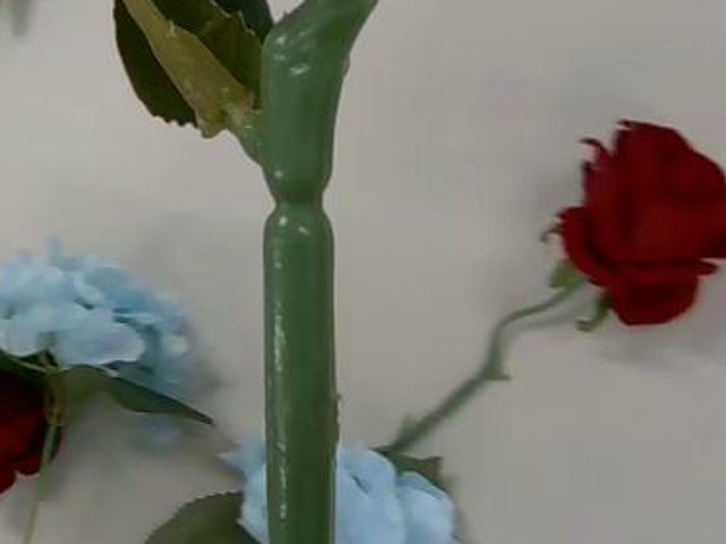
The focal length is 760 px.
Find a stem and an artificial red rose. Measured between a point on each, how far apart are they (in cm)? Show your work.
Stem: pixel (492, 364), depth: about 40.9 cm
Artificial red rose: pixel (649, 219), depth: about 32.6 cm
Difference in the image plane: about 8.1 cm
Depth difference = 40.9 - 32.6 = 8.3 cm
Straight-line distance = sqrt(difference in the image plane^2 + depth difference^2) = sqrt(8.1^2 + 8.3^2) = 11.6 cm
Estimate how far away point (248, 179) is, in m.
0.51
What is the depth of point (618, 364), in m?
0.38
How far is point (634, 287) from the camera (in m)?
0.34
